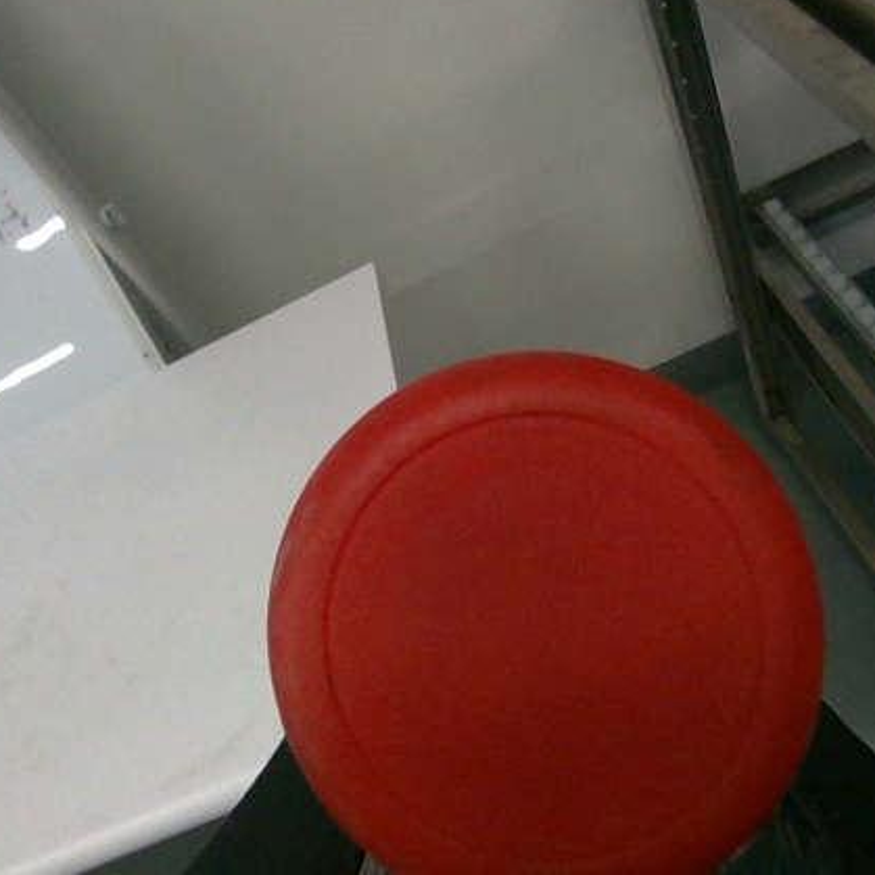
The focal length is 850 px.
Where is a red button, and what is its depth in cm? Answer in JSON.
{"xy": [550, 604], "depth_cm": 6.4}
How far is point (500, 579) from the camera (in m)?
0.064
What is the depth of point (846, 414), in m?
1.036
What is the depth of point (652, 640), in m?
0.064
